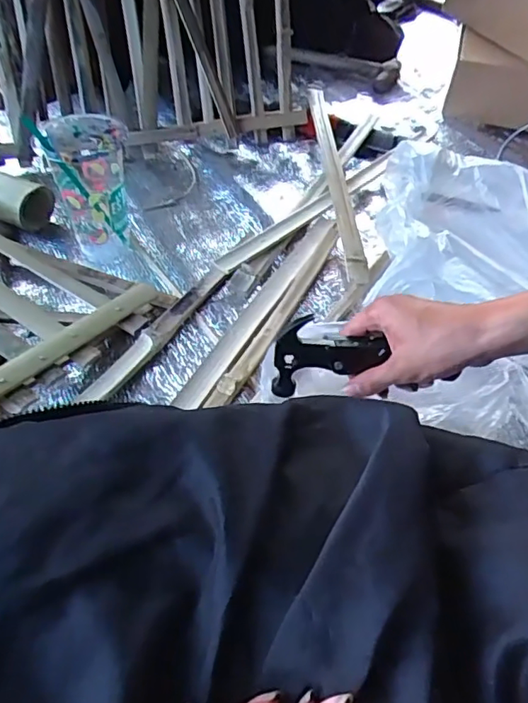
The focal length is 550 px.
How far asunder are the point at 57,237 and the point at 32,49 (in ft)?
0.873

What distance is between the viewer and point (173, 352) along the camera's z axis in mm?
576

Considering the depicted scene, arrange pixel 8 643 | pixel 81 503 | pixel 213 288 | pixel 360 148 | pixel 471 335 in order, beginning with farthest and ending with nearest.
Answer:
pixel 360 148, pixel 213 288, pixel 471 335, pixel 81 503, pixel 8 643

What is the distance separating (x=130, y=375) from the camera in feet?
1.782

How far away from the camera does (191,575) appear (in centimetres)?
25.1

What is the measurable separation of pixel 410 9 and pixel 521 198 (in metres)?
0.835

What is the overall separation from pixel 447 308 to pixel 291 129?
0.540 m

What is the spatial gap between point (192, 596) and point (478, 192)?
64.2cm

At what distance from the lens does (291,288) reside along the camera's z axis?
0.641 meters

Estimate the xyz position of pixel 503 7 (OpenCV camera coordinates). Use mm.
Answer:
(417, -600, 966)

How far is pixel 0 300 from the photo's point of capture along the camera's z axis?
552mm

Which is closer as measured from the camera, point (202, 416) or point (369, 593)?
point (369, 593)

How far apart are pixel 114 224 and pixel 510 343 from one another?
1.485 ft

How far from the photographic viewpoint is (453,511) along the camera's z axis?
28.2cm

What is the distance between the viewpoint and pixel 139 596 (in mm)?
242

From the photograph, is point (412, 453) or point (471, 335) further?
point (471, 335)

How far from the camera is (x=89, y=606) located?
0.236 meters

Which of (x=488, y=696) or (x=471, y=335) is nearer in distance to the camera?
(x=488, y=696)

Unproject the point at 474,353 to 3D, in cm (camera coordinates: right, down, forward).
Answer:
(15.7, 0.2, 41.5)

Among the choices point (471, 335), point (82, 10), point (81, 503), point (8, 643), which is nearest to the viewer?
point (8, 643)

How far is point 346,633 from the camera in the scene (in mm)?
229

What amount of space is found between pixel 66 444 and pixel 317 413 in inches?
5.77

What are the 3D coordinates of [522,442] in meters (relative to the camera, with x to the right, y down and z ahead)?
(0.241, 0.085, 0.517)
